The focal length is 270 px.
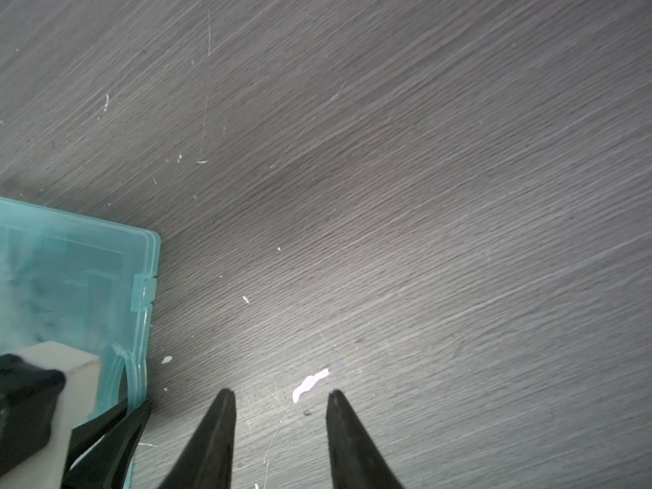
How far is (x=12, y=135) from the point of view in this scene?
196 millimetres

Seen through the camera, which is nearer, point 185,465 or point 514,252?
point 185,465

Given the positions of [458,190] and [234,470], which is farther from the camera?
[234,470]

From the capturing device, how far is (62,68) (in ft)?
0.621

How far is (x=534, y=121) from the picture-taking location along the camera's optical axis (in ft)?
0.571

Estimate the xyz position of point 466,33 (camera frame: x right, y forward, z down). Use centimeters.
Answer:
(8.0, 17.2, -11.4)

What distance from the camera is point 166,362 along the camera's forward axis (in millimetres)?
201

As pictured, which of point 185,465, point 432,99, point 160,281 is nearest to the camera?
point 185,465

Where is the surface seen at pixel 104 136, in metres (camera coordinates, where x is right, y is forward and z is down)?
(-0.172, 0.191, -0.078)

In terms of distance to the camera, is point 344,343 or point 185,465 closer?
point 185,465

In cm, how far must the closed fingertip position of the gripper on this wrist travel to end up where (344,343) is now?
10.0

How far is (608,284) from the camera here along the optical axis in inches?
7.00

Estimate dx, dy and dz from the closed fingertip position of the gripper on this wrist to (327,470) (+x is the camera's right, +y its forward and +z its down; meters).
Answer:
(0.013, 0.104, 0.101)

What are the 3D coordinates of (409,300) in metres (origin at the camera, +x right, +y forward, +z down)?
(0.052, 0.186, 0.034)

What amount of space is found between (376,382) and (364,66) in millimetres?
191

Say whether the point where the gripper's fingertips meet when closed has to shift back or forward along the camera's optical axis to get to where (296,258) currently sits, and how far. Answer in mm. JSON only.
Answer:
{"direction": "forward", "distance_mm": 94}

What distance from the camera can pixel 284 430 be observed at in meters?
0.198

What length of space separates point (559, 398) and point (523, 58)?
0.612ft

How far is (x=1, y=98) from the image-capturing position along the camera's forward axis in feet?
0.639

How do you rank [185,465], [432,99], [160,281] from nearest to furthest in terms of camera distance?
[185,465], [432,99], [160,281]

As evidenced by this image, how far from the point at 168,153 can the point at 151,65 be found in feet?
0.197

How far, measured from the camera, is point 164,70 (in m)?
0.184

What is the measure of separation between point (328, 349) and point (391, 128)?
0.141 m

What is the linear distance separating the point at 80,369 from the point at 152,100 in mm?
171

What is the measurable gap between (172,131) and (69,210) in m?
0.111

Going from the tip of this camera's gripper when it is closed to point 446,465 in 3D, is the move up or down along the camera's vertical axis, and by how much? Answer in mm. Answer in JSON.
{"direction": "down", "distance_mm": 85}

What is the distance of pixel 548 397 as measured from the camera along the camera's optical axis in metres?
0.184
